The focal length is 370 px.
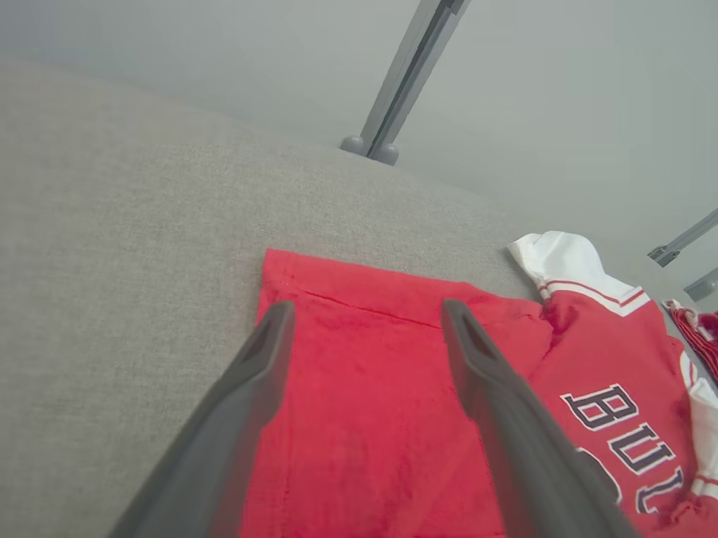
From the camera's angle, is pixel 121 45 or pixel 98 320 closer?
pixel 98 320

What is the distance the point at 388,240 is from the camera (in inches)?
10.91

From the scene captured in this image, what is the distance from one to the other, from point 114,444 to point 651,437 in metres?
0.309

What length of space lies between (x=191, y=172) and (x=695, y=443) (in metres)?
0.400

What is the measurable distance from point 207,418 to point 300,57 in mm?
552

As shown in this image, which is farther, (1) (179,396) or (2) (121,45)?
(2) (121,45)

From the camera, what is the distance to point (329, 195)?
0.291 metres

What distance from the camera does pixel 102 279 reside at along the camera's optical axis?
175 millimetres

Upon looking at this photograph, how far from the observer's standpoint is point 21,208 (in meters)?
0.183

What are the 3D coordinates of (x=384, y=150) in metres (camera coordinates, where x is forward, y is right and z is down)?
(0.660, 0.044, -0.214)

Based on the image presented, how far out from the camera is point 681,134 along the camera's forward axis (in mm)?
713

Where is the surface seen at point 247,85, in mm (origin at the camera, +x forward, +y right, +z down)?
(530, -161, -266)

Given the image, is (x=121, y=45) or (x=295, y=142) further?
(x=121, y=45)

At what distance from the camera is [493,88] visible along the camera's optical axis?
23.75 inches

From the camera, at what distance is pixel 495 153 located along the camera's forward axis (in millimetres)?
710

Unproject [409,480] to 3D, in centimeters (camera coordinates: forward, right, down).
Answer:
(16.5, 2.2, 9.4)

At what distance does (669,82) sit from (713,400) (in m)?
0.638

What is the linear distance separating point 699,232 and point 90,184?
51.57 inches

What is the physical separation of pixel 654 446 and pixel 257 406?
284mm

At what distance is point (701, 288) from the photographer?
0.959 m

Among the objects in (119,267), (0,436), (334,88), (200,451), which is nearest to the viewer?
(200,451)

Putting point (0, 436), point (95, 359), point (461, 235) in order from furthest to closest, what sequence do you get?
point (461, 235)
point (95, 359)
point (0, 436)

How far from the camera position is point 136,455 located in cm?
13.9
